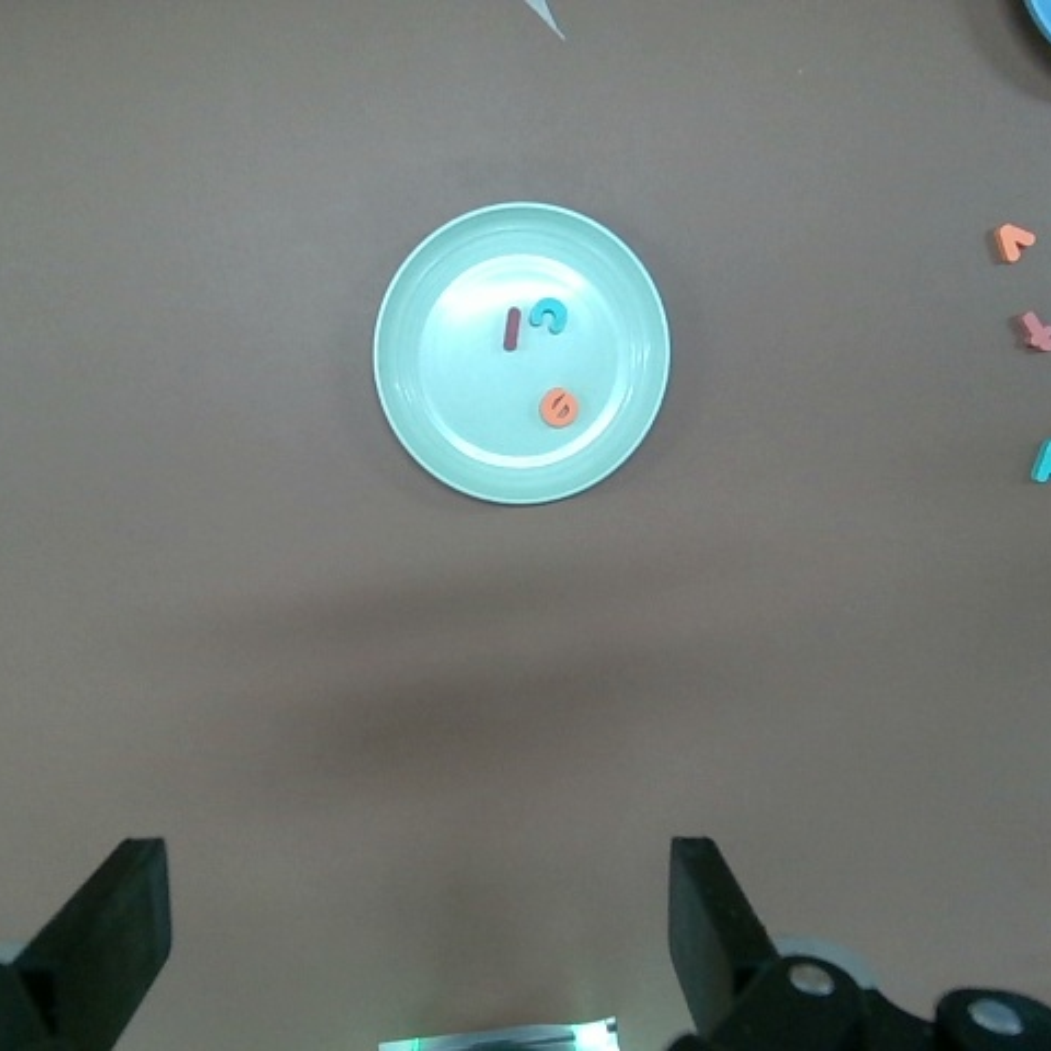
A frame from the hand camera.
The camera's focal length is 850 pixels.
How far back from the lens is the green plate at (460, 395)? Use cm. 58.5 centimeters
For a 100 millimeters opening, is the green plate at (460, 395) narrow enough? no
